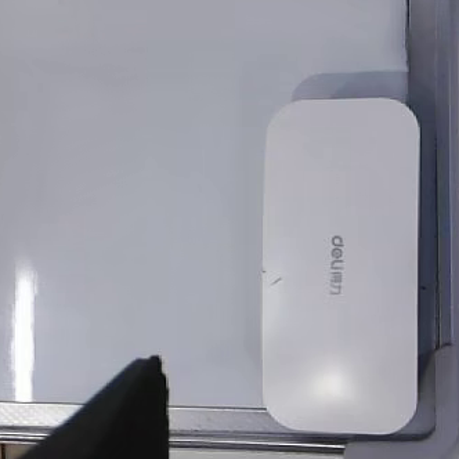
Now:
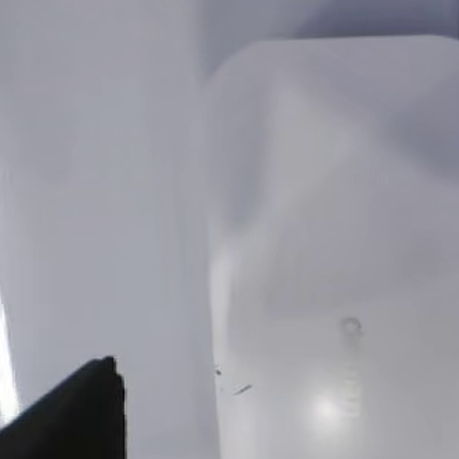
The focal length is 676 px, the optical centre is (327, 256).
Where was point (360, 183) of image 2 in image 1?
[344, 166]
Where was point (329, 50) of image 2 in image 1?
[331, 104]
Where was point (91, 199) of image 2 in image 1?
[196, 199]
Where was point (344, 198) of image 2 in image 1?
[336, 174]
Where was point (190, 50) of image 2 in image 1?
[260, 118]
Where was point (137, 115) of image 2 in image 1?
[228, 152]
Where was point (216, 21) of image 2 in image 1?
[275, 103]
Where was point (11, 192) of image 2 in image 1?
[151, 195]
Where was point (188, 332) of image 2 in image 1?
[244, 279]
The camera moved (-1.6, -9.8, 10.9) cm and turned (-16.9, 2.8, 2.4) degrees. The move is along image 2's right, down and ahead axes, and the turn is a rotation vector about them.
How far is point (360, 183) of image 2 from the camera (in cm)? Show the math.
In image 1: (344, 166)
Lens distortion: small
Without the rotation = (344, 166) rotated by (16.9, -2.8, -2.4) degrees = (302, -52)
Shift in y = -52 - 183 = -235 px
Pixels from centre = -52 - 256 = -308 px
Depth = (focal length * move down - pixels from centre * move ahead) / shift = (676 * (-9.8) - (-308) * 10.9) / (-235) = (-6624.8 - (-3357.2)) / (-235) = -3267.6 / (-235) = 13.9 cm
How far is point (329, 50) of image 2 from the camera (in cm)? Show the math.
In image 1: (331, 104)
Lens distortion: small
Without the rotation = (331, 104) rotated by (16.9, -2.8, -2.4) degrees = (284, -127)
Shift in y = -127 - 50 = -177 px
Pixels from centre = -127 - 256 = -383 px
Depth = (focal length * move down - pixels from centre * move ahead) / shift = (676 * (-9.8) - (-383) * 10.9) / (-177) = (-6624.8 - (-4174.7)) / (-177) = -2450.1 / (-177) = 13.8 cm
